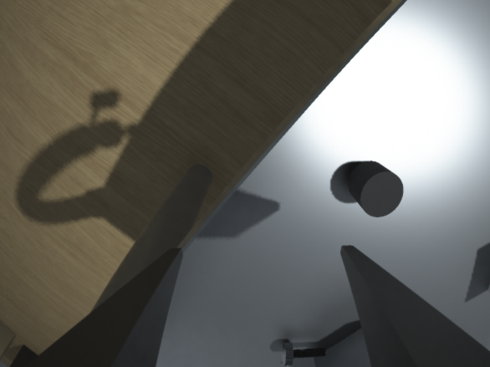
Tell me the along-axis distance from the gripper's tips to the bolt.
=> 1.5 in
Tell me the along-axis distance from the gripper's tips to the cap.
=> 1.2 in
Tell me the along-axis distance from the gripper's tips to the point at [272, 365].
=> 2.0 in
Tell me the along-axis distance from the gripper's tips to the point at [232, 209].
=> 2.1 in
Tell me the along-axis distance from the gripper's tips to the point at [296, 180].
=> 2.1 in
